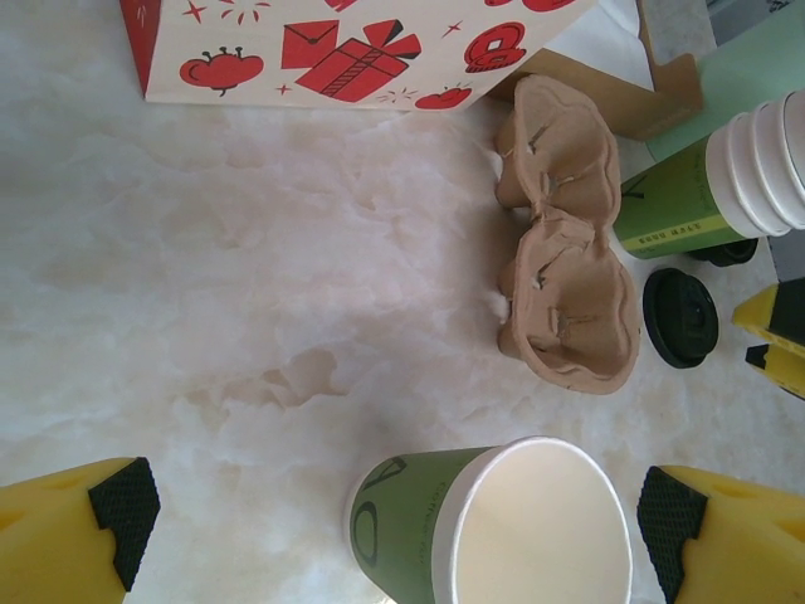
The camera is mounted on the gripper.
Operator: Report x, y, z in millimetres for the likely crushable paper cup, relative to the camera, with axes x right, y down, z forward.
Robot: (56, 96, 220)
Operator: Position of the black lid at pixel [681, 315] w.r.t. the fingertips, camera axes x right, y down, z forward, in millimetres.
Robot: (238, -27, 315)
